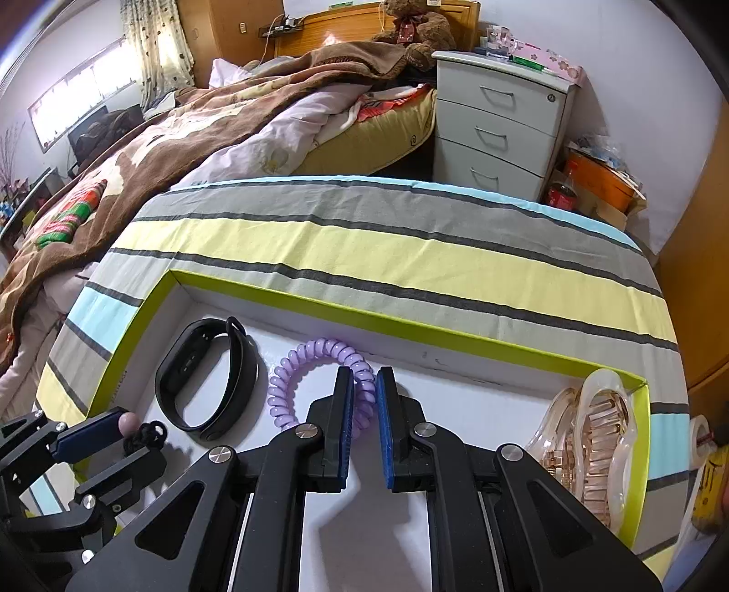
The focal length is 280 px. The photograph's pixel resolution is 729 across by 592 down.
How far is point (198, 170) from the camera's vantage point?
0.406 meters

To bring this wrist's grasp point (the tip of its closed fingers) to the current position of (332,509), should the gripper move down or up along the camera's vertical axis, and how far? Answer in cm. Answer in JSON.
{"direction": "down", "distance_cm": 5.0}

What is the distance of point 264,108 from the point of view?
0.607 metres

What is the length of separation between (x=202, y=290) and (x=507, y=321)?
17.7 centimetres

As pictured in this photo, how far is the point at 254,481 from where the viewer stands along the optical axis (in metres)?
0.063

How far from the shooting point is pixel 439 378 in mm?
125

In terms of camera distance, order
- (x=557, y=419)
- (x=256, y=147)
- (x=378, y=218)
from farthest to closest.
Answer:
(x=256, y=147), (x=378, y=218), (x=557, y=419)

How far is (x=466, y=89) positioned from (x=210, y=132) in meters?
0.721

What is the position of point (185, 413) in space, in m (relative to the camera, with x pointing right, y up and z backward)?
(-0.096, -0.058, -0.122)

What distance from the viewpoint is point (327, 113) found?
561 mm

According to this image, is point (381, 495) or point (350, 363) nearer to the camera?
point (381, 495)

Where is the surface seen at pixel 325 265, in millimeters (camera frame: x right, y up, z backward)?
(-24, 26, -176)

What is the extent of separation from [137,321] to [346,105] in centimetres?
73.3

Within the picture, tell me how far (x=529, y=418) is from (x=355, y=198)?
19.3 cm

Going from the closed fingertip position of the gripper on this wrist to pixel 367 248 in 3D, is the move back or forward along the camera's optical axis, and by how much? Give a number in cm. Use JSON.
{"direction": "forward", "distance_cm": 5.2}

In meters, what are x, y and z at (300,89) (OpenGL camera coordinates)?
(-0.154, 0.541, -0.533)

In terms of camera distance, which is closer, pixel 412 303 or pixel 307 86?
pixel 412 303

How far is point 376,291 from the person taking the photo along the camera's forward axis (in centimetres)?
16.2

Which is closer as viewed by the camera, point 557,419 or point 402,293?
point 557,419

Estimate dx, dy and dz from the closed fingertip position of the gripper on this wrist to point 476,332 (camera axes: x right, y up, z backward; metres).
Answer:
(0.060, 0.022, -0.013)

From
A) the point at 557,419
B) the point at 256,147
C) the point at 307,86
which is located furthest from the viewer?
the point at 307,86

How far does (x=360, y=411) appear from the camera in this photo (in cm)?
11.4

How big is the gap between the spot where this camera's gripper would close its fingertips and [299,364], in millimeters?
33

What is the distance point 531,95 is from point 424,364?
779 mm

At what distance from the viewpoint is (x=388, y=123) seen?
0.664 metres

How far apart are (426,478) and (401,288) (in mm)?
112

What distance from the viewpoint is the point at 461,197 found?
0.676ft
